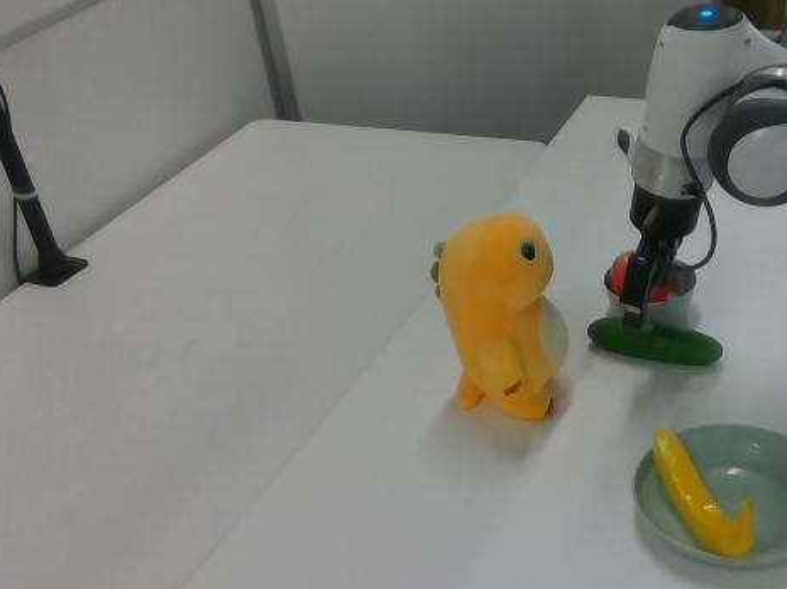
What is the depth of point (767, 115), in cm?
90.7
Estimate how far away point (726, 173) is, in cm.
94.1
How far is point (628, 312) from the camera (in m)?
1.156
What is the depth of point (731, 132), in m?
0.924
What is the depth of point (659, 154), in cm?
103.8
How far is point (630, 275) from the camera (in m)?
1.107
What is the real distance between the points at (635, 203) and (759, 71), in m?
0.194
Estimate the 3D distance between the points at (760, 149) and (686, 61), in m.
0.126
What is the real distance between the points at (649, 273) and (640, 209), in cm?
6.9
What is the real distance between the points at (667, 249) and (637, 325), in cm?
9.3
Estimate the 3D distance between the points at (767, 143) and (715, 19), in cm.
14.5
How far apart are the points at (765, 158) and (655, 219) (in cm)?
19.5
